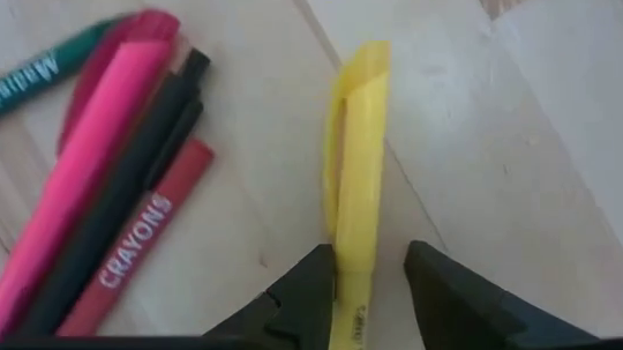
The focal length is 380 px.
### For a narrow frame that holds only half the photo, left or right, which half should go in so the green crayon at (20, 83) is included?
Left

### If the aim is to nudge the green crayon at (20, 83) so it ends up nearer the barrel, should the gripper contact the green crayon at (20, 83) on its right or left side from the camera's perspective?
Left

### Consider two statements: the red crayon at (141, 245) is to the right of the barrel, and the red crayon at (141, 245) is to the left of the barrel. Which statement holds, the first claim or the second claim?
The second claim

